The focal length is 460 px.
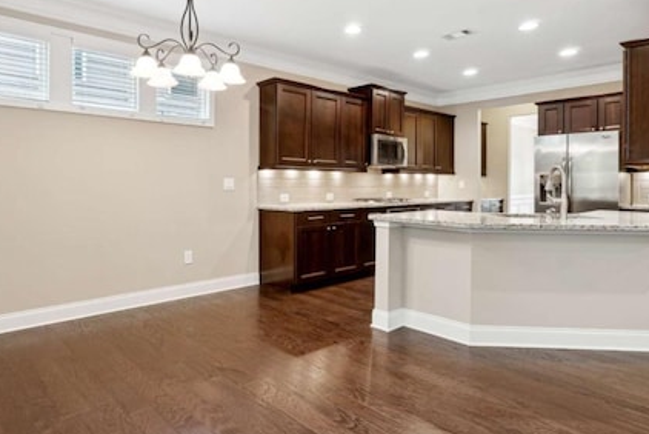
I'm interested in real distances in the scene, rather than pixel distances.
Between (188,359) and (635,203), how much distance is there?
6035 mm

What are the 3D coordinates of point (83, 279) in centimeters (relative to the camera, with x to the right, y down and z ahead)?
(-208, 53, 383)

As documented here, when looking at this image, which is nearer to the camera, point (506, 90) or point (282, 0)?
point (282, 0)

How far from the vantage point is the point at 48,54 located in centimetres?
349

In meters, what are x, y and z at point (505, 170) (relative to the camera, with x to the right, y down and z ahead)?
(3.26, -0.88, 8.66)

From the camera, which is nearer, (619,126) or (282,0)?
(282,0)

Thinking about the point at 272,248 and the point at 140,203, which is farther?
the point at 272,248

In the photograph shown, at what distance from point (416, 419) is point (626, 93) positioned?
3180 mm

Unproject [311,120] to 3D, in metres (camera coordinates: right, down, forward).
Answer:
(-0.17, -1.14, 5.36)

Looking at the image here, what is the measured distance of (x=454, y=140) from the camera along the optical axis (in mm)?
7848

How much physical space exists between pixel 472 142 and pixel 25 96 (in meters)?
6.39

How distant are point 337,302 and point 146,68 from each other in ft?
9.14

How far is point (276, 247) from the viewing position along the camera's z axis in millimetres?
5015

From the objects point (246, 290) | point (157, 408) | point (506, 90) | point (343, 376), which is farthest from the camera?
point (506, 90)

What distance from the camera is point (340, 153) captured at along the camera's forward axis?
19.0ft

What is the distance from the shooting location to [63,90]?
3.59 meters

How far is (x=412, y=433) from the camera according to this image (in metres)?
2.25

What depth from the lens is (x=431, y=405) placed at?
253 cm

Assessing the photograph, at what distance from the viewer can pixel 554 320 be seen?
3.49m

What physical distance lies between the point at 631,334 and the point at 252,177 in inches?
141

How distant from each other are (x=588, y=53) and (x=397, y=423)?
501cm

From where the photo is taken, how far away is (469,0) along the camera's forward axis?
382cm

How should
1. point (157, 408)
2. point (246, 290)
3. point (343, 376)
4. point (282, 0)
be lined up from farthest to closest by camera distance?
1. point (246, 290)
2. point (282, 0)
3. point (343, 376)
4. point (157, 408)
